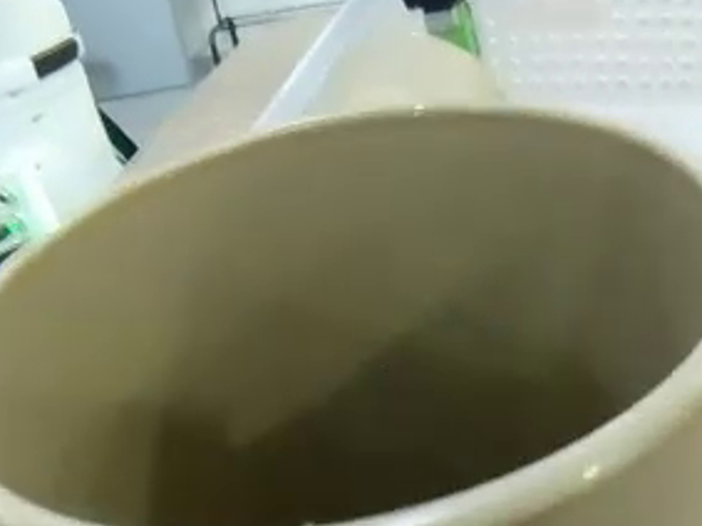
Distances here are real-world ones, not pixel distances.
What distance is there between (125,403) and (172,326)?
12 mm

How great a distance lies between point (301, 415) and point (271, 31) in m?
0.809

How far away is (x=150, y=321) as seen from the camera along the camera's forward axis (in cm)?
11.5

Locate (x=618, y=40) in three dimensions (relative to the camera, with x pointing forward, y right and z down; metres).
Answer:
(0.451, 0.139, -0.120)

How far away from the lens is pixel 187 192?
0.378 feet

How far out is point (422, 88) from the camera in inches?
13.14

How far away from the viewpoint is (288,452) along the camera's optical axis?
0.132 meters

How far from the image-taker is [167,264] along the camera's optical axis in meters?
0.116

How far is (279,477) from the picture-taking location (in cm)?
13.3

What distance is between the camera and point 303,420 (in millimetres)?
132

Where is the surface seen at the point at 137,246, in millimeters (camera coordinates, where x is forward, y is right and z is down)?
(113, -27, -2)

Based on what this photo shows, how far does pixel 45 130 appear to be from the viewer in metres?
0.817

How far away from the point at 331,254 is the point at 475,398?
0.030 metres

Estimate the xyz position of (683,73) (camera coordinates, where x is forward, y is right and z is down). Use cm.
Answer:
(45.1, 17.5, -10.5)

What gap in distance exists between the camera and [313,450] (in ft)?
0.439
